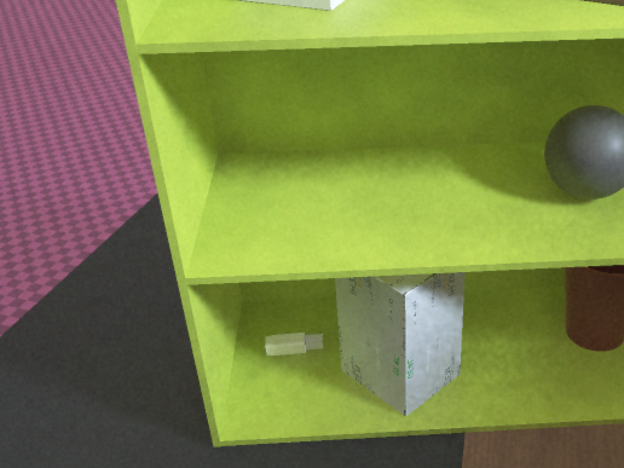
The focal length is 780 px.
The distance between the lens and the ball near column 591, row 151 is 50.8 cm.
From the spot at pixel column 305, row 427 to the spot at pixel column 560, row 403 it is 20.0 cm.
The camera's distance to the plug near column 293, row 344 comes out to 65.8 cm.
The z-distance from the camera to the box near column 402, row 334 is 55.1 cm.
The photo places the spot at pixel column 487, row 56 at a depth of 59.0 cm.
